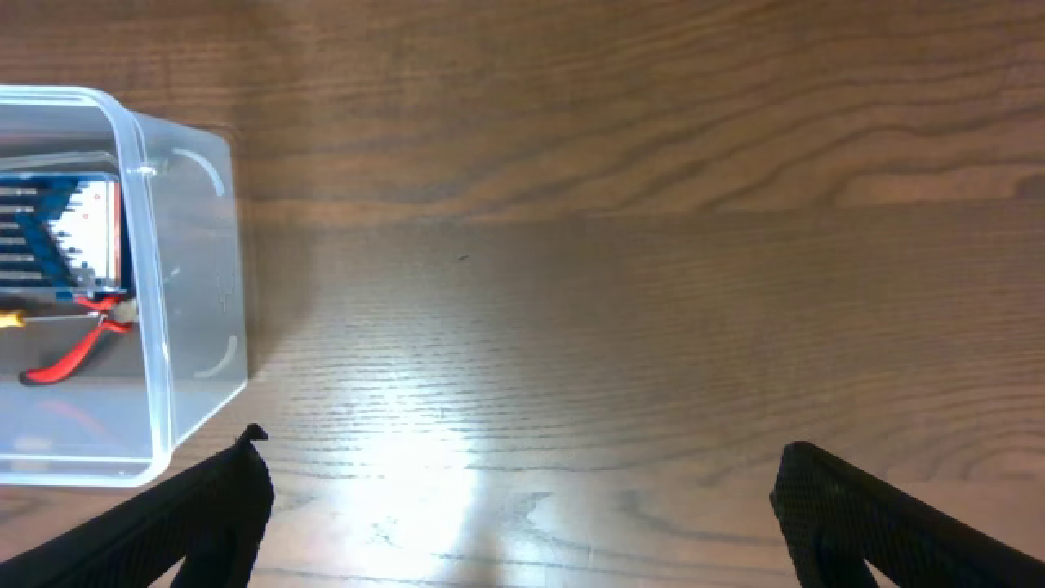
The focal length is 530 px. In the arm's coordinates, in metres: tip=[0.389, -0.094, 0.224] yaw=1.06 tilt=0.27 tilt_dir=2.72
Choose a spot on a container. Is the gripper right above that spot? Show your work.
Container: pixel (95, 427)
Where the gripper would land: (529, 288)
Offset right in the picture ≈ -0.294 m
Offset up in the picture ≈ -0.098 m
Picture right, in the arm's axes = (cos(yaw), sin(yaw)) = (cos(1.06), sin(1.06)) = (0.489, 0.872)
Picture up, in the arm's axes = (-sin(yaw), cos(yaw)) = (-0.872, 0.489)
Move = offset right * picture right + offset up * picture up = -0.294 * (0.489, 0.872) + (-0.098) * (-0.872, 0.489) = (-0.058, -0.304) m
Target = tip + move = (0.389, -0.094) + (-0.058, -0.304) = (0.331, -0.398) m
Length of the move = sqrt((-0.058)^2 + (-0.304)^2) = 0.309 m
Lined up (within 0.02 m)? 0.309 >= 0.02, so no
